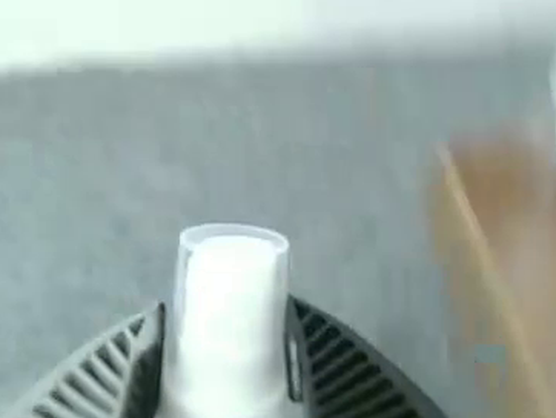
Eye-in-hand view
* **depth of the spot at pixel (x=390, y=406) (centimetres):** 9.6
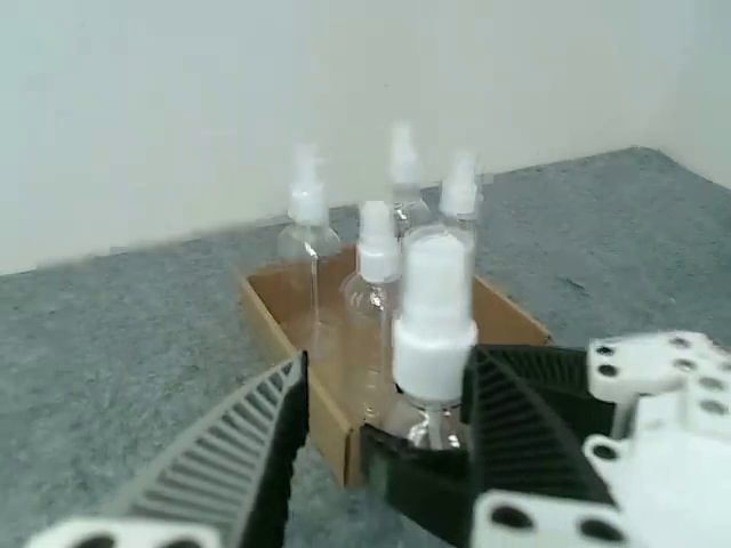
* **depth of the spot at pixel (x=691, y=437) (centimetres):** 11.4
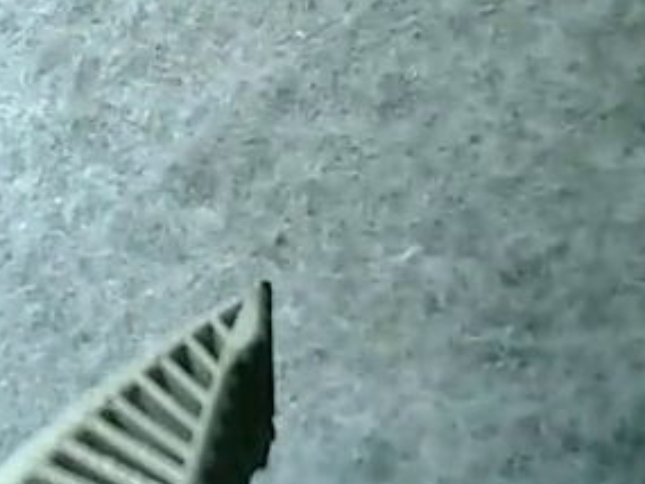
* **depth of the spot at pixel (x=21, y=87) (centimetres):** 20.8
